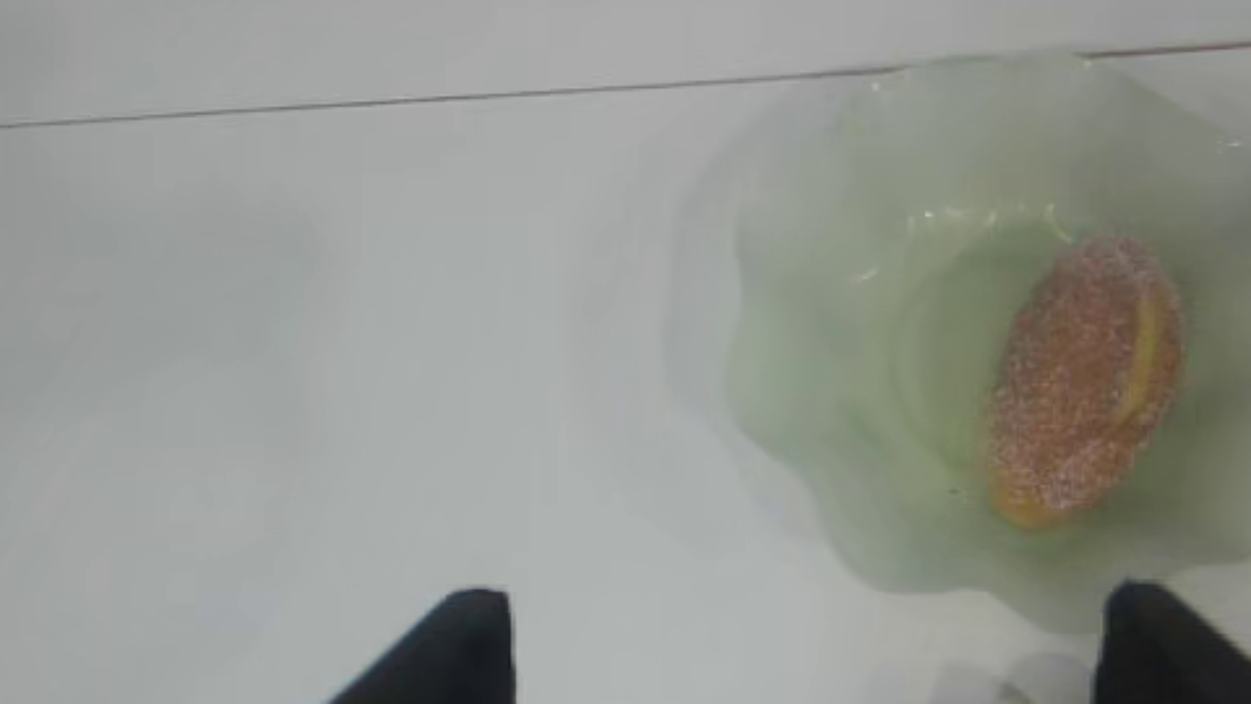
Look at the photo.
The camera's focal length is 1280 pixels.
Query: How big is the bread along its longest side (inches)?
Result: Measured end to end, the bread is approximately 4.4 inches.
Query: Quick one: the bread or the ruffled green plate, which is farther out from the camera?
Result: Of the ruffled green plate and the bread, the one with the larger depth is the ruffled green plate.
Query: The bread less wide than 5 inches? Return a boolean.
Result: true
